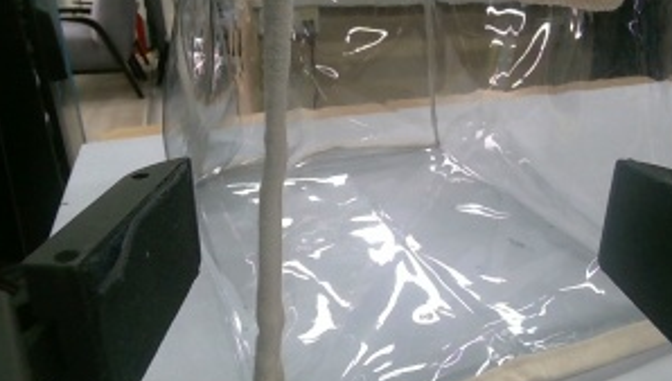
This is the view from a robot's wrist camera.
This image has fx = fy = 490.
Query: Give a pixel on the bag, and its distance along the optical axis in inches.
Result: (436, 185), 13.9 in
